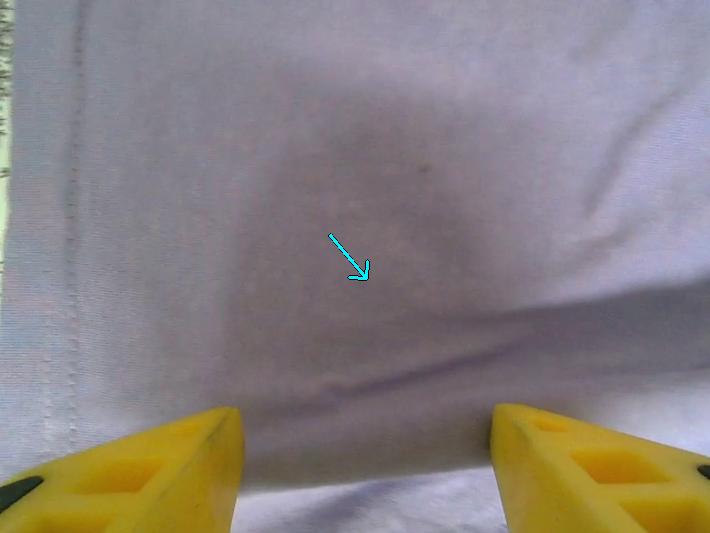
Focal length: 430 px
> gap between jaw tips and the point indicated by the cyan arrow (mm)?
38mm
